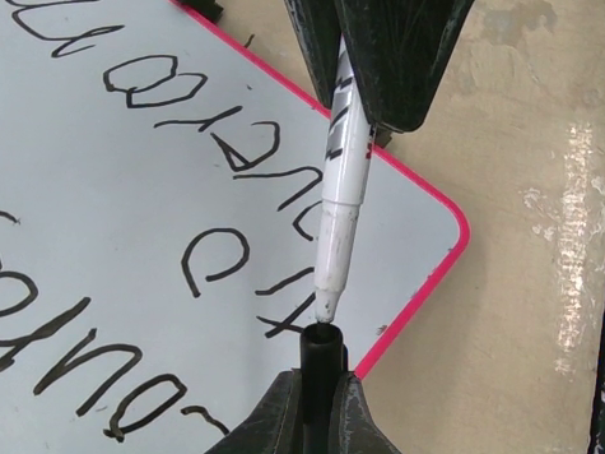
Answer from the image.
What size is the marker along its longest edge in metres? approx. 0.054 m
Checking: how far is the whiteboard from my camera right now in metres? approx. 0.267 m
